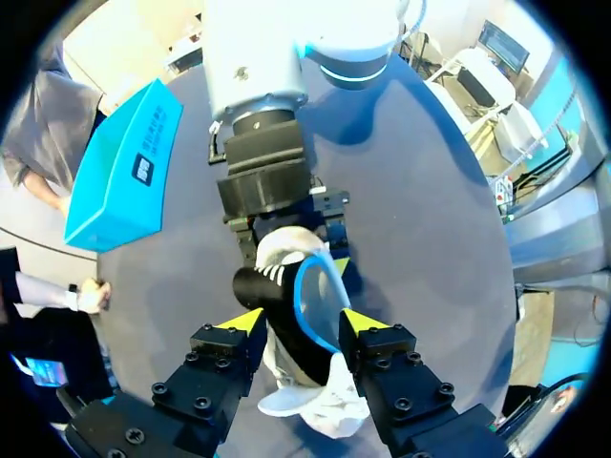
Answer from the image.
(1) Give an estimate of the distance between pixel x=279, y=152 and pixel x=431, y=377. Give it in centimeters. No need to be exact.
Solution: Approx. 17 centimeters.
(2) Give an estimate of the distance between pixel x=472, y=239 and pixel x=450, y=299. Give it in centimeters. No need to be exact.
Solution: Approx. 11 centimeters.
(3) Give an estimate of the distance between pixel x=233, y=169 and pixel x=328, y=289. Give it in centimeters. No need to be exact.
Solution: Approx. 13 centimeters.
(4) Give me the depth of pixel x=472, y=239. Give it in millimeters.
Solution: Approx. 247 millimeters.
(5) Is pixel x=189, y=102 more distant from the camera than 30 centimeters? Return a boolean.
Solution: True
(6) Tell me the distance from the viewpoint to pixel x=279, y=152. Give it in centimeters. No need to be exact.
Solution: Approx. 15 centimeters.
